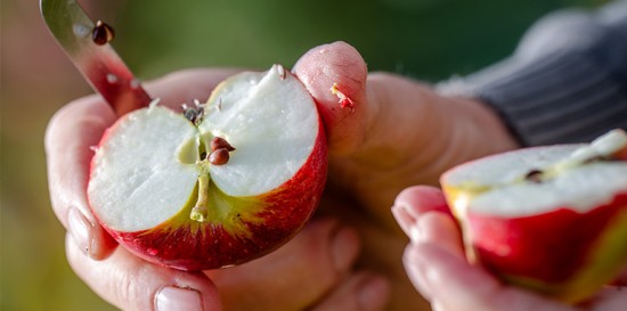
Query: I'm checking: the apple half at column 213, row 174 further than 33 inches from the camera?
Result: No.
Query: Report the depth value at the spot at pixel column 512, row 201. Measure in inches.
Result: 12.2 inches.
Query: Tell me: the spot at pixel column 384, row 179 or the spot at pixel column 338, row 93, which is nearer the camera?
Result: The spot at pixel column 338, row 93.
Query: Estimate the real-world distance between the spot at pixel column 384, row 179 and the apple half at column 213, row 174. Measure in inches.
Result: 4.9 inches.
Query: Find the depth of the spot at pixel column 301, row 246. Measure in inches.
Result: 17.5 inches.
